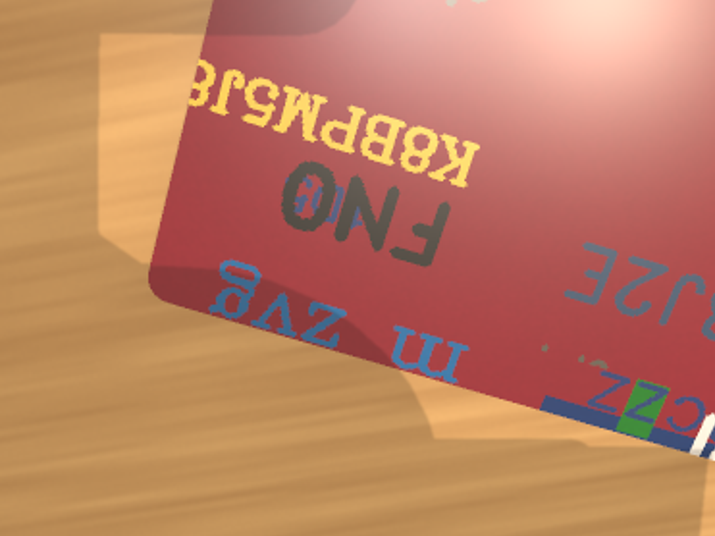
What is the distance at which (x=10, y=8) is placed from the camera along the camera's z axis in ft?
0.39

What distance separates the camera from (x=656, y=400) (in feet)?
0.43

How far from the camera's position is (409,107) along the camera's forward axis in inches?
4.74

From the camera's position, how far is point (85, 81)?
12.2 cm

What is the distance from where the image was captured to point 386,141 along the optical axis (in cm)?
12.2

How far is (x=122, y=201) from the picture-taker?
126 millimetres

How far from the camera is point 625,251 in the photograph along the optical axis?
0.12 metres

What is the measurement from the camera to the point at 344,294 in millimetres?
128
